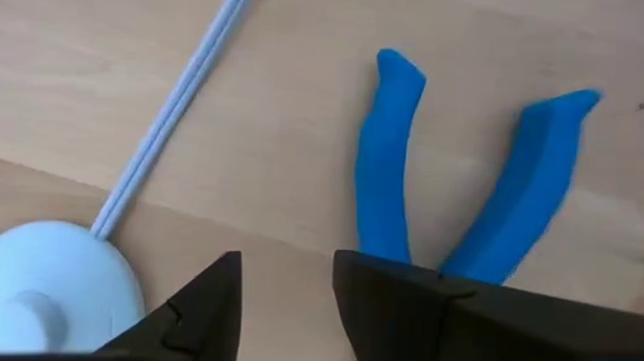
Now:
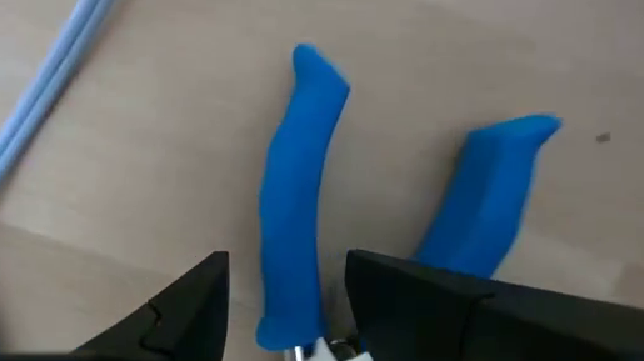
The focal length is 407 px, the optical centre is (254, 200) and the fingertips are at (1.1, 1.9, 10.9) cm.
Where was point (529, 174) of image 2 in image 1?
[576, 144]
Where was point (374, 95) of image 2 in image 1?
[447, 82]
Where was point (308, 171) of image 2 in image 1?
[391, 156]
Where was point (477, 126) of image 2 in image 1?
[532, 102]
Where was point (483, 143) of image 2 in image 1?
[535, 117]
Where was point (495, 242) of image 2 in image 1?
[544, 206]
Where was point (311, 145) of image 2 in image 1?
[394, 133]
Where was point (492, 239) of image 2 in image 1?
[541, 202]
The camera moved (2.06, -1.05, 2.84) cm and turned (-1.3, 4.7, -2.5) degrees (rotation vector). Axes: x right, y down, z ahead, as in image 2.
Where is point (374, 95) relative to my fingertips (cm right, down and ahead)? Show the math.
Match in image 1: (447, 82)
Lens distortion: small
Corrected for the turn = (447, 82) rotated by (1.3, -4.7, 2.5) degrees = (414, 84)
Disparity in x = 414 − 374 = 40 px
Pixels from centre = 414 − 254 = 160 px
Depth = (focal length × move right − pixels from centre × move ahead) ÷ disparity = (407 × 2.06 − 160 × 2.84) ÷ 40 = (838.42 − 454.4) ÷ 40 = 384.02 ÷ 40 = 9.6 cm
Right of the camera = (x − centre x) × depth ÷ focal length = (374 − 254) × 9.6 ÷ 407 = 2.8 cm
Down from the camera = (y − centre y) × depth ÷ focal length = (95 − 200) × 9.6 ÷ 407 = -2.5 cm
Offset = (right, down, depth) − fingertips = (2.8, -2.5, 9.6) − (1.1, 1.9, 10.9) = (1.7, -4.4, -1.3) cm
Between the fingers? no
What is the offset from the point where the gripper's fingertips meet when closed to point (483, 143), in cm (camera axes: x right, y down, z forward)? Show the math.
Match in image 1: (535, 117)
Lens distortion: small
Corrected for the turn = (535, 117) rotated by (1.3, -4.7, 2.5) degrees = (493, 123)
Disparity in y = 123 − 143 = -20 px
Pixels from centre = 123 − 200 = -77 px
Depth = (focal length × move down − pixels from centre × move ahead) ÷ disparity = (407 × (-1.05) − (-77) × 2.84) ÷ (-20) = (-427.35 − (-218.68)) ÷ (-20) = -208.67 ÷ (-20) = 10.4 cm
Right of the camera = (x − centre x) × depth ÷ focal length = (483 − 254) × 10.4 ÷ 407 = 5.9 cm
Down from the camera = (y − centre y) × depth ÷ focal length = (143 − 200) × 10.4 ÷ 407 = -1.5 cm
Offset = (right, down, depth) − fingertips = (5.9, -1.5, 10.4) − (1.1, 1.9, 10.9) = (4.8, -3.4, -0.5) cm
Between the fingers? no
